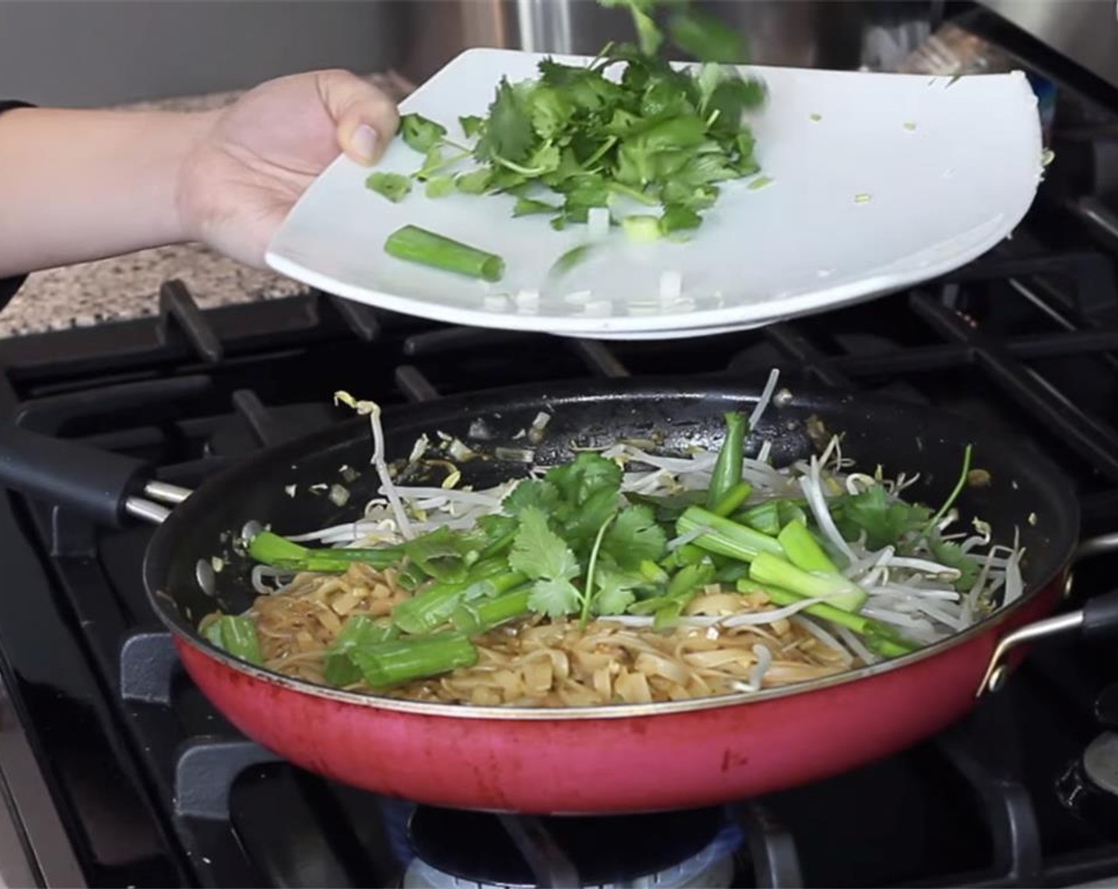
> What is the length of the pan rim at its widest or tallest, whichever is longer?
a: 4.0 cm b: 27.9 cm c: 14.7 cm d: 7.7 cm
b: 27.9 cm
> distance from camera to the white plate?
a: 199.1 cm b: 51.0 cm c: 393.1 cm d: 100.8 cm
d: 100.8 cm
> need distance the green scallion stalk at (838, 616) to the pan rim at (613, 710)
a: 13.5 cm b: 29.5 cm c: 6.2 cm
a: 13.5 cm
